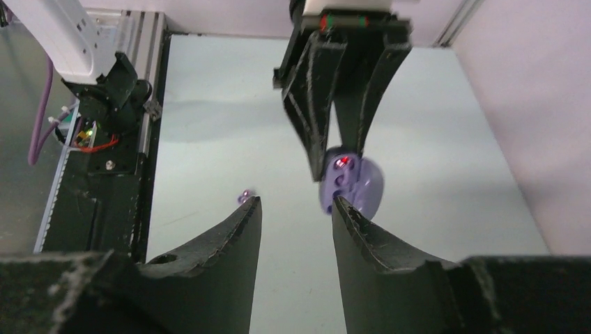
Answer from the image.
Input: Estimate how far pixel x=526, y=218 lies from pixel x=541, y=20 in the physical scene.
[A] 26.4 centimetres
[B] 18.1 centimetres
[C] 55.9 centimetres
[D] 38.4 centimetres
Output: D
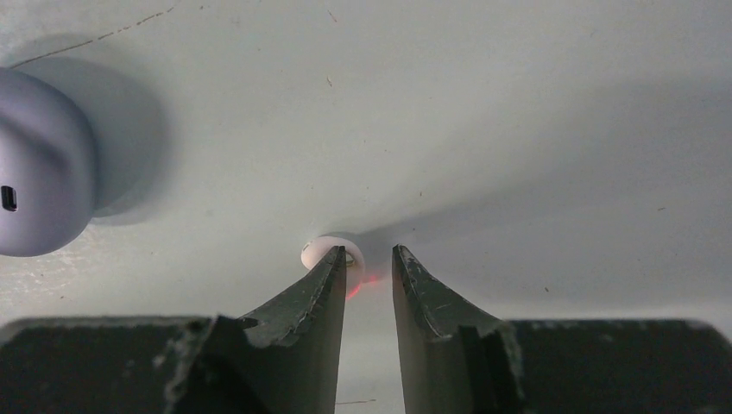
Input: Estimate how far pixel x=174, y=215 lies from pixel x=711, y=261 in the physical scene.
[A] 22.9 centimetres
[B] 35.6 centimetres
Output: A
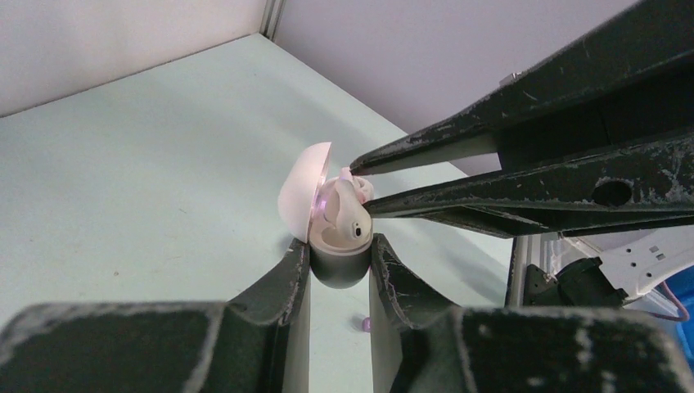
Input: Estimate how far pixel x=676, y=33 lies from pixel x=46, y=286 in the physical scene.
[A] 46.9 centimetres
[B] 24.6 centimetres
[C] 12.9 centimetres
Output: A
